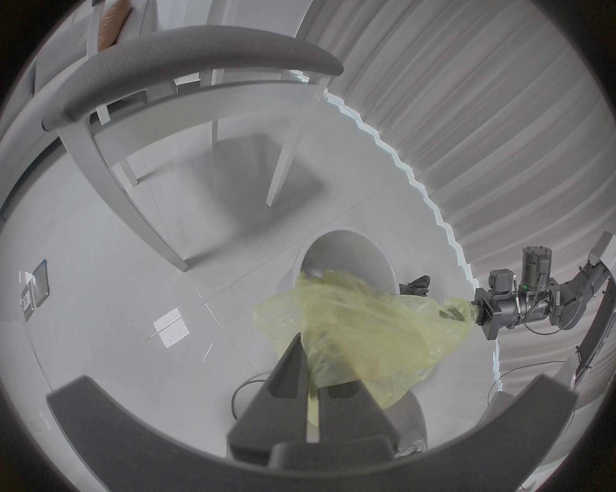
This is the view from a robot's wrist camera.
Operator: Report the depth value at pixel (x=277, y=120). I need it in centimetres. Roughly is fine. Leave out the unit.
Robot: 75
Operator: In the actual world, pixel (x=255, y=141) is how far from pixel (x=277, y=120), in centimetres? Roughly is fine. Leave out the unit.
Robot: 25
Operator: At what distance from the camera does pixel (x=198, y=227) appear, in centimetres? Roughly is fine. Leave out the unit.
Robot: 43
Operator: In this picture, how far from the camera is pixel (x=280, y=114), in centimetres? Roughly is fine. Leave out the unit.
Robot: 79
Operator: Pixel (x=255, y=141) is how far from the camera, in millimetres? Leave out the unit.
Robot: 633
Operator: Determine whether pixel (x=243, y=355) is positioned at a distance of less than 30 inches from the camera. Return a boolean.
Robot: True
